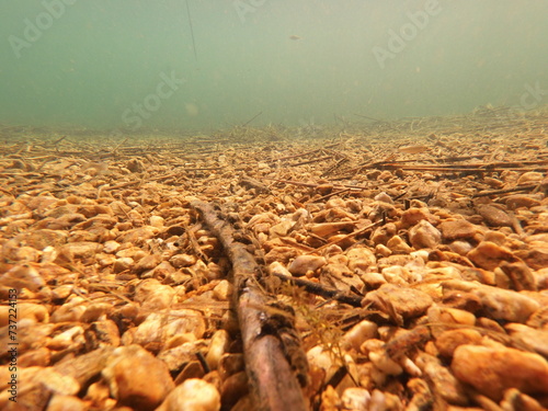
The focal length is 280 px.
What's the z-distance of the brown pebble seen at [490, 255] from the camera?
Approx. 26.9 cm
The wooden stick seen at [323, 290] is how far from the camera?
Approx. 26.2 cm
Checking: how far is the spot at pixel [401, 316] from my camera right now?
Approx. 21.0 cm
